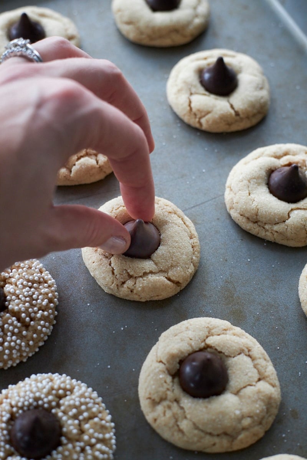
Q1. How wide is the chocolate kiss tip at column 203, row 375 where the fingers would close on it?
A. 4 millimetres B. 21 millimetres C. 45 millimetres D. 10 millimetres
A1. B

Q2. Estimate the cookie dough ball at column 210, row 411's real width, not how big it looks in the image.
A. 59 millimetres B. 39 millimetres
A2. A

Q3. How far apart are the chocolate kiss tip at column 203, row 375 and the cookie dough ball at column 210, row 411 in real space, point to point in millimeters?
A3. 15 millimetres

